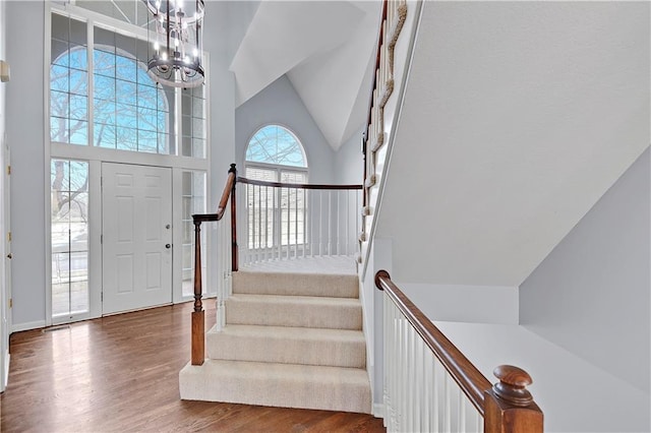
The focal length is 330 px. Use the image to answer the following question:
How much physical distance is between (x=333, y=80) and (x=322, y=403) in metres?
4.86

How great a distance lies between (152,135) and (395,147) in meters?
4.02

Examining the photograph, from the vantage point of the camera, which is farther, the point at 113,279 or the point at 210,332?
the point at 113,279

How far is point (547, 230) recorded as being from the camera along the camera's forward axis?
2.08 metres

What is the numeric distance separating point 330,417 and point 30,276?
3.59m

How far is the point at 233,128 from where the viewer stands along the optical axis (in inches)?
201

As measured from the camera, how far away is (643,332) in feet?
6.06

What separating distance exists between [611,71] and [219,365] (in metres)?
2.68

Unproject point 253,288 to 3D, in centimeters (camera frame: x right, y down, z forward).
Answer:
(-63, 63, 292)

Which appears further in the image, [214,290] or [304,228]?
[214,290]

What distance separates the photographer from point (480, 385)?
2.57ft

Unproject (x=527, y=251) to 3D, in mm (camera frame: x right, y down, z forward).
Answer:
(1358, 236, 2229)

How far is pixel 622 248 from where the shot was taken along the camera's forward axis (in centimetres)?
194

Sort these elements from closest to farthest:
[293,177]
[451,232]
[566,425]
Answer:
[451,232], [566,425], [293,177]

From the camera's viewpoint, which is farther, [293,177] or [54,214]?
[293,177]

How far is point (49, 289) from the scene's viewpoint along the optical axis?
3.67 metres

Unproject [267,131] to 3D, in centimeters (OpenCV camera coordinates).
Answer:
(-108, -157, 611)

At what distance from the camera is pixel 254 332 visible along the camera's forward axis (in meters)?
2.49

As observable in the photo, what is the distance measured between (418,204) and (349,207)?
267cm

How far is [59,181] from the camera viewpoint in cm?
381

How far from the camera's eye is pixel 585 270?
216 cm

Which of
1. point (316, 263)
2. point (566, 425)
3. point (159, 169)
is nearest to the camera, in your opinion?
point (566, 425)

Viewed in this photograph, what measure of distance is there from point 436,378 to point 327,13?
178 inches
